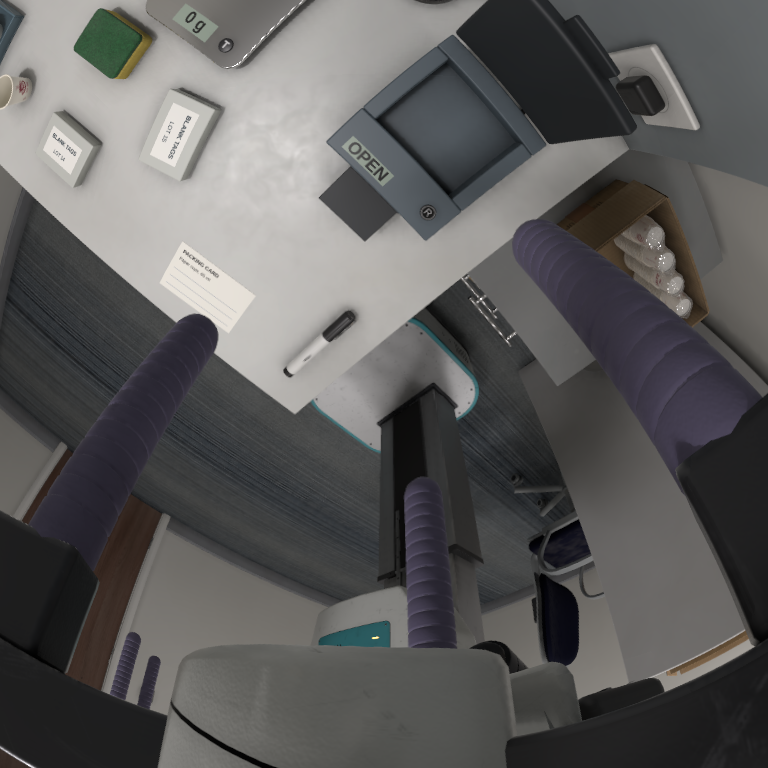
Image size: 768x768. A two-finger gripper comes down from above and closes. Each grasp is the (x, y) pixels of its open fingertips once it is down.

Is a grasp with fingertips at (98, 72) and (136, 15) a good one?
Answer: Yes

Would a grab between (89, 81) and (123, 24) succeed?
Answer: No

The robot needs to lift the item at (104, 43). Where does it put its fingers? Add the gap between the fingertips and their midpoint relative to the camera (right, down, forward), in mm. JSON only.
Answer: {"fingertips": [[99, 73], [133, 12]], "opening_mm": 89, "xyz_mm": [-328, -417, 272]}

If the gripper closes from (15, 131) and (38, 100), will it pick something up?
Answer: No

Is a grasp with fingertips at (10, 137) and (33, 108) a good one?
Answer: No

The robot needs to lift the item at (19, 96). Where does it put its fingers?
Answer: [[20, 116], [28, 63]]

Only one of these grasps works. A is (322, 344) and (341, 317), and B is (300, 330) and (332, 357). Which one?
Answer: B

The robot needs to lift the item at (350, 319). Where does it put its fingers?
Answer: [[308, 334], [328, 351]]

